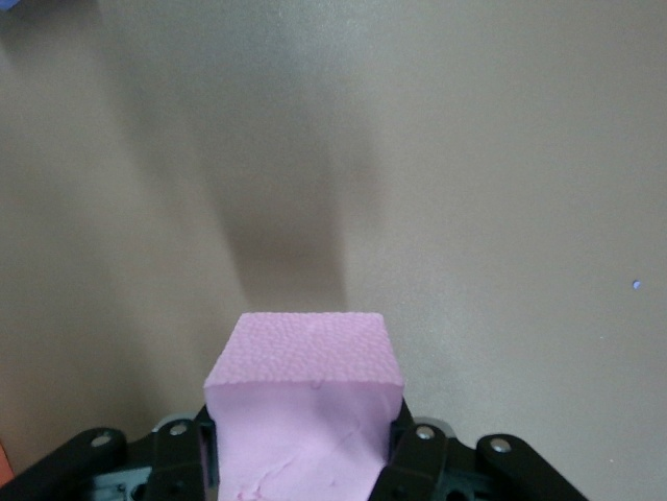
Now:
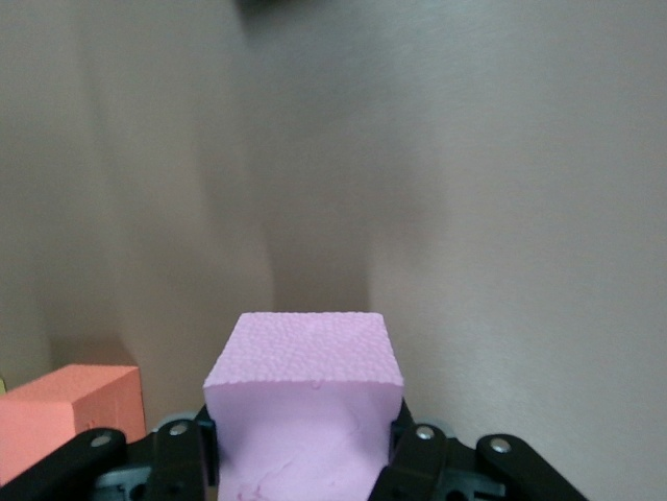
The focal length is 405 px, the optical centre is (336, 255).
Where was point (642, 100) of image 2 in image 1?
[398, 101]
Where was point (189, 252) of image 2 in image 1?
[11, 290]
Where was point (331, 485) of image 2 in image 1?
moved
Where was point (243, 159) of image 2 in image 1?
[44, 192]
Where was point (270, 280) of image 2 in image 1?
[100, 306]
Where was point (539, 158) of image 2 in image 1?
[321, 161]
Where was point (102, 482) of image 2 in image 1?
on the gripper
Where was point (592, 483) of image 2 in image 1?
hidden
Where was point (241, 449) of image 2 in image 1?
moved
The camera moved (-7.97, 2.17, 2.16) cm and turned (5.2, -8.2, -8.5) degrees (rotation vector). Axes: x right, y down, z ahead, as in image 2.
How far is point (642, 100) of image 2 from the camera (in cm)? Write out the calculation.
Match in image 1: (398, 101)
Lens distortion: small
With the camera's turn undone = (398, 101) rotated by (-5.2, 8.2, 8.5) degrees = (476, 152)
Disparity in x = 476 - 642 = -166 px
Pixels from centre = 476 - 336 = 140 px
Depth = (focal length × move right - pixels from centre × move ahead) / disparity = (405 × (-7.97) - 140 × 2.16) / (-166) = (-3227.85 - 302.4) / (-166) = -3530.25 / (-166) = 21.3 cm
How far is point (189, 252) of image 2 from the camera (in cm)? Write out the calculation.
Match in image 1: (11, 290)
Lens distortion: small
With the camera's turn undone = (11, 290) rotated by (-5.2, 8.2, 8.5) degrees = (91, 282)
Disparity in x = 91 - 189 = -98 px
Pixels from centre = 91 - 336 = -245 px
Depth = (focal length × move right - pixels from centre × move ahead) / disparity = (405 × (-7.97) - (-245) × 2.16) / (-98) = (-3227.85 - (-529.2)) / (-98) = -2698.65 / (-98) = 27.5 cm
